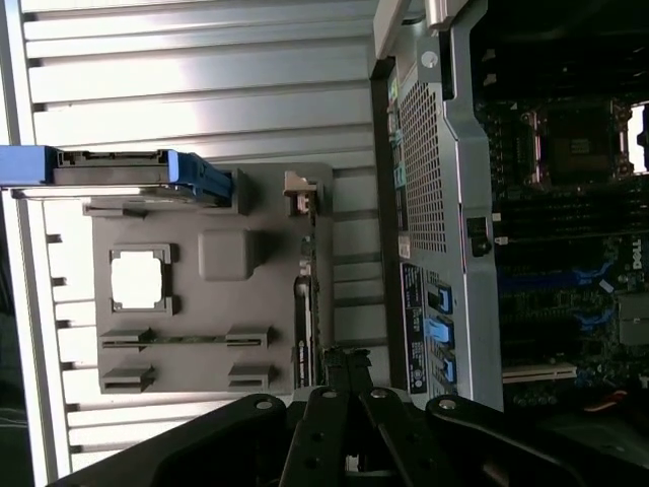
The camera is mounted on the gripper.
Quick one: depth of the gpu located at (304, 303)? 291 millimetres
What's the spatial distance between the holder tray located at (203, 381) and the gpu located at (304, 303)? 148 millimetres
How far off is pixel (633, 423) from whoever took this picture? 305 millimetres
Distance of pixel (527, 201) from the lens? 349 millimetres
